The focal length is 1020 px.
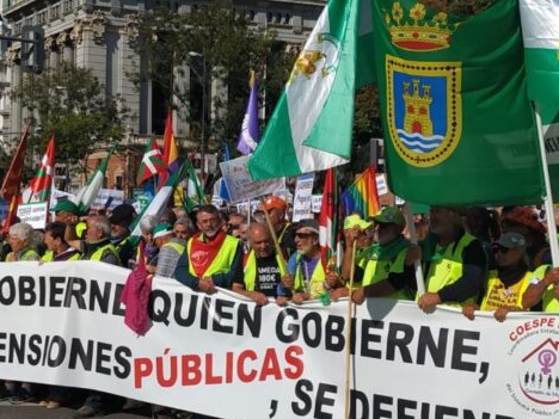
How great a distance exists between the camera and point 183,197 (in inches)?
601

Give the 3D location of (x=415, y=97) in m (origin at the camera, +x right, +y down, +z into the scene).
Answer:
(0.90, -0.74, 6.82)

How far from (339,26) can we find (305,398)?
8.73 ft

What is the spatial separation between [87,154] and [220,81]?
28.8ft

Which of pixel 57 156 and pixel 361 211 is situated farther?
pixel 57 156

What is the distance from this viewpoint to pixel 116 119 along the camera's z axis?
52.4m

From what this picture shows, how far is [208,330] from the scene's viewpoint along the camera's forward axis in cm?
792

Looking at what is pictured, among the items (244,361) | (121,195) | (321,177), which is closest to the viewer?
(244,361)

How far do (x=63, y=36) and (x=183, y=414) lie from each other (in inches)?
2559

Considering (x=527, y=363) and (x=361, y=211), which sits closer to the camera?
(x=527, y=363)

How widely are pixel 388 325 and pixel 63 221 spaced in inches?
177

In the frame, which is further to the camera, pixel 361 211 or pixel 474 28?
pixel 361 211

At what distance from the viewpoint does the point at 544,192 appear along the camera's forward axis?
684 cm

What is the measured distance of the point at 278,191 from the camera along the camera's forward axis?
418 inches

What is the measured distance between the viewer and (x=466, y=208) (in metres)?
7.25

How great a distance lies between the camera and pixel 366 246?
7827 millimetres

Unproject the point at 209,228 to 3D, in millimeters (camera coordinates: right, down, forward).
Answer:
(-565, 155, 8250)

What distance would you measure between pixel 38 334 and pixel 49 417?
0.79 metres

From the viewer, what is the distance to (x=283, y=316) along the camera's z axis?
7569 millimetres

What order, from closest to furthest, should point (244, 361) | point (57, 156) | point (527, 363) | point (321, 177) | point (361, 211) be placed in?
point (527, 363) < point (244, 361) < point (361, 211) < point (321, 177) < point (57, 156)

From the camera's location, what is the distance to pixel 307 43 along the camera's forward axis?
7246 mm

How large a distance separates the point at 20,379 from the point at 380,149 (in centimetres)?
1046

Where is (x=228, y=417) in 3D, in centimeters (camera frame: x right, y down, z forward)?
(-39, 158, 774)
